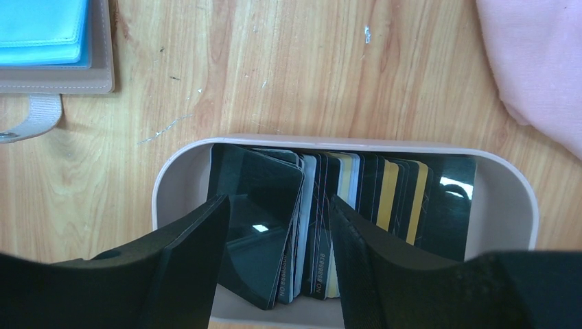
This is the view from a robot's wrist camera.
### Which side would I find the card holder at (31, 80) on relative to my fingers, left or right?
I'm going with left.

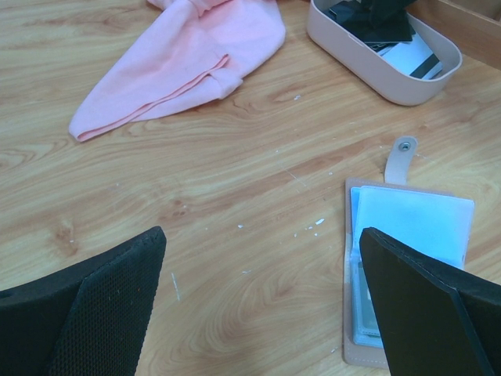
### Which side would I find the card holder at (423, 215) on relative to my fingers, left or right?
I'm going with right.

